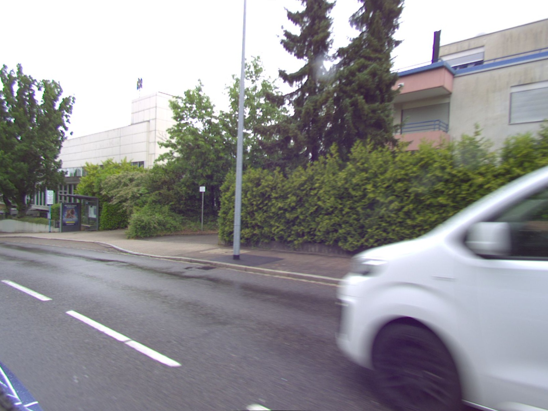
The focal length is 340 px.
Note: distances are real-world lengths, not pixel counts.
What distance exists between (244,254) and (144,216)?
1052 cm

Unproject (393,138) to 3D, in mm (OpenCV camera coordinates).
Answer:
(4997, -2709, 14267)

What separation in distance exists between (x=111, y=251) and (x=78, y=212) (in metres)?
16.9

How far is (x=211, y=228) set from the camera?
70.2 ft

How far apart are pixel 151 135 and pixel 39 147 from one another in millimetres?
10566

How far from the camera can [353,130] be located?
12711mm

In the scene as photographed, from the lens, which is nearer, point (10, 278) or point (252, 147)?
point (10, 278)

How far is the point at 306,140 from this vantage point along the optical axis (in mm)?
12417

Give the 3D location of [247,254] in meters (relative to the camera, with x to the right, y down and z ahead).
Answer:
(-0.89, 1.57, 11.35)

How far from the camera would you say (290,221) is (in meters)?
11.7

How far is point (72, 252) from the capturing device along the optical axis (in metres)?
14.4

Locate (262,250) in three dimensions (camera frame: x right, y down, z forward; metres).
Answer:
(-0.43, 1.58, 12.37)

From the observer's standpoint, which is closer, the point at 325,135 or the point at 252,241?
the point at 252,241

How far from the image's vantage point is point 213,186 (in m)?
21.1

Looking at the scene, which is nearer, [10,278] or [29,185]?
[10,278]

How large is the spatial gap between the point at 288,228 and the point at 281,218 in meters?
0.46

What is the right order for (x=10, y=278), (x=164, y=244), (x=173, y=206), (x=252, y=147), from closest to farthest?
(x=10, y=278), (x=164, y=244), (x=173, y=206), (x=252, y=147)

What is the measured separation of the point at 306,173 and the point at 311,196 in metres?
1.53

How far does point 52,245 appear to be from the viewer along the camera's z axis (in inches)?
744

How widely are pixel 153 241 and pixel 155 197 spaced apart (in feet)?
13.0

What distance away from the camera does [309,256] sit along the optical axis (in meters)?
10.7

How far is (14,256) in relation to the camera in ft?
42.9

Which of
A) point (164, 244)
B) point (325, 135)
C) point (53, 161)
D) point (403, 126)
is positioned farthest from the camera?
point (53, 161)
